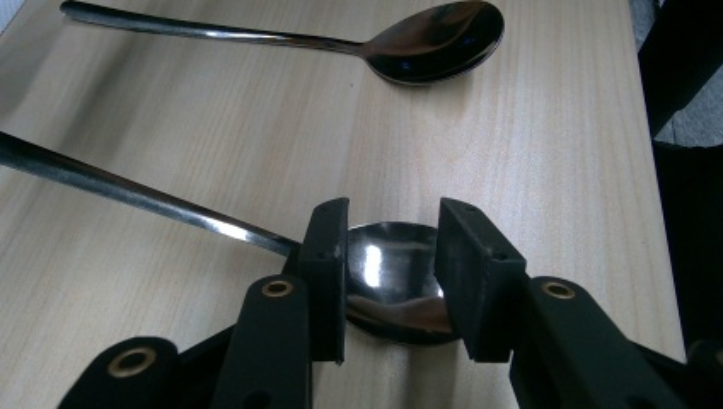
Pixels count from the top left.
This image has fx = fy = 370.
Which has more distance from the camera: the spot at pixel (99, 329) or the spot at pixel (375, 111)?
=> the spot at pixel (375, 111)
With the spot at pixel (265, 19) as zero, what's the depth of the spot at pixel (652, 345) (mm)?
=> -55 millimetres
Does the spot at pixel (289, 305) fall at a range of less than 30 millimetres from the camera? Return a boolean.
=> false
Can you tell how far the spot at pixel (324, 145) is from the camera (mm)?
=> 135 millimetres
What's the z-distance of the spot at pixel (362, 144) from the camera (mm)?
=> 135 millimetres
